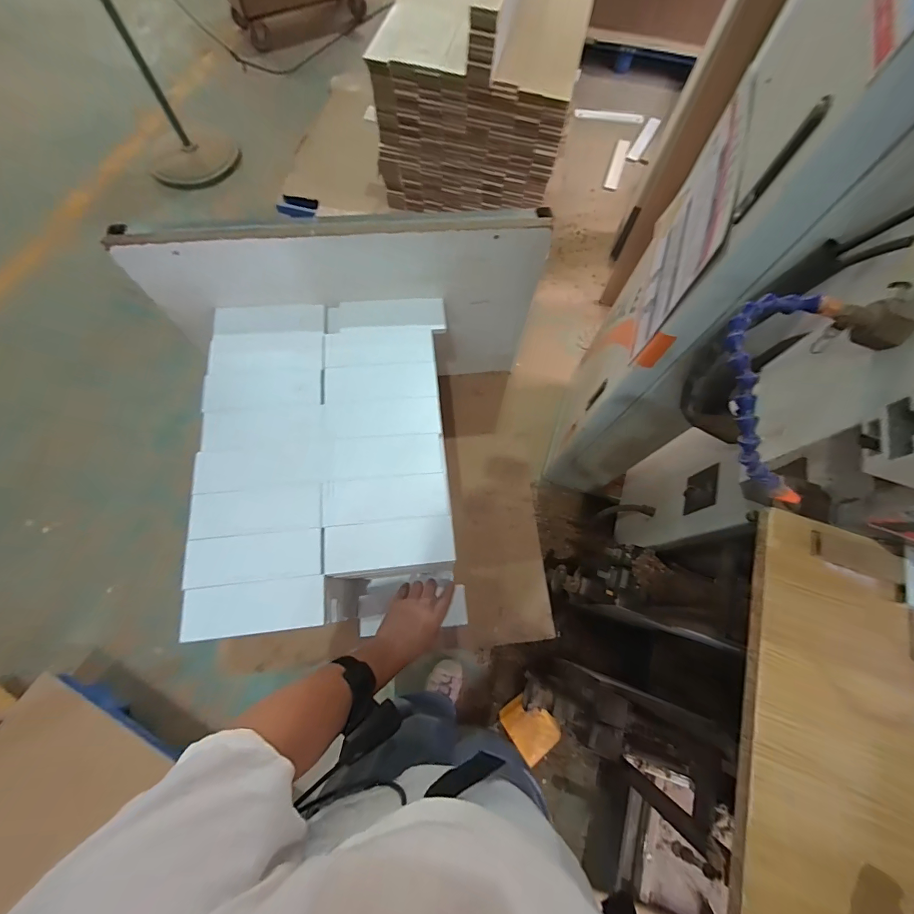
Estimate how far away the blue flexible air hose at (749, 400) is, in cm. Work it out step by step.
Opposite edges: (794, 294), (769, 499)
Actual size ≈ 17.3 cm
Apparent size = √((794 - 769)² + (499 - 294)²) = 207 px
Focal length ≈ 390 px
Distance = focal length · actual size / apparent size = 390 · 17.3 / 207 = 32.6 cm
